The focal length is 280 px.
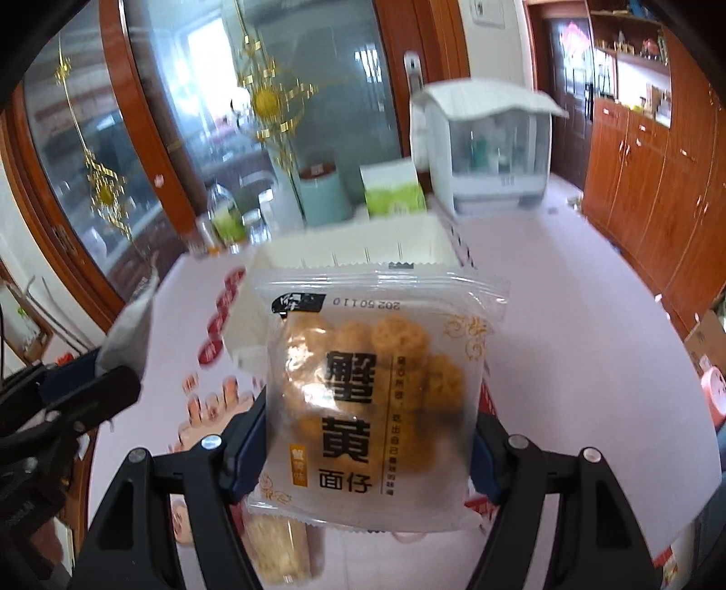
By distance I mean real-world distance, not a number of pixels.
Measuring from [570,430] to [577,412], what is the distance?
2.7 centimetres

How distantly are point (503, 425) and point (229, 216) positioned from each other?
68.4 centimetres

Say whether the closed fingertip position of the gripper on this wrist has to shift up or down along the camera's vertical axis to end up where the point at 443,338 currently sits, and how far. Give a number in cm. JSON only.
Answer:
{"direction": "up", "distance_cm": 2.8}

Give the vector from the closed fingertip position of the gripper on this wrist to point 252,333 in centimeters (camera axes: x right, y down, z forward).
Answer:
(-16.8, -0.4, 26.3)

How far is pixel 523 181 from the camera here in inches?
17.68

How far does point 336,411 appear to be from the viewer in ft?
0.287

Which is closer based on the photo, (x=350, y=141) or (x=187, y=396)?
(x=187, y=396)

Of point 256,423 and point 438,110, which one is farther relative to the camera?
point 438,110

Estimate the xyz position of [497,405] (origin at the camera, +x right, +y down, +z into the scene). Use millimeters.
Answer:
(159, 111, 290)

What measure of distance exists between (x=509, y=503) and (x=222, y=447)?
0.270 feet

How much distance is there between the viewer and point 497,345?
344 millimetres

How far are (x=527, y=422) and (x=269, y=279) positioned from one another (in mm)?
312

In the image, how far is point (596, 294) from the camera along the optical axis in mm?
357

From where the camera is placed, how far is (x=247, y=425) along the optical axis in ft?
0.274

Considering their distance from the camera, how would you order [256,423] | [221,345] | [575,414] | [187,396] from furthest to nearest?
[221,345], [187,396], [575,414], [256,423]

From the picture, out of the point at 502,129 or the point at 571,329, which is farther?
the point at 502,129

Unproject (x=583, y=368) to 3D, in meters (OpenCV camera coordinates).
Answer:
(0.300, 0.076, 0.287)

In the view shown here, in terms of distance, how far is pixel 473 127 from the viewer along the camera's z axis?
40.0cm

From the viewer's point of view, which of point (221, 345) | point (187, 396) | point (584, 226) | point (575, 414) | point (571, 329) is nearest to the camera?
point (575, 414)

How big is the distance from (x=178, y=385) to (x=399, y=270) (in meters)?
0.463

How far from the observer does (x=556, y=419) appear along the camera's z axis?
0.256 metres

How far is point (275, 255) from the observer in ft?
1.583

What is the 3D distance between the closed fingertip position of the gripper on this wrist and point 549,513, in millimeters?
272

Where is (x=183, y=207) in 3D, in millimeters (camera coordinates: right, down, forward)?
(-505, -294, 618)

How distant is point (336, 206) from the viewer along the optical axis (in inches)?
23.31

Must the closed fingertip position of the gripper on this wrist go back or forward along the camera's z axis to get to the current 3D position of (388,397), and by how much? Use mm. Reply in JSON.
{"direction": "back", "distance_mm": 43}

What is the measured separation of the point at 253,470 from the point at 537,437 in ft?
1.010
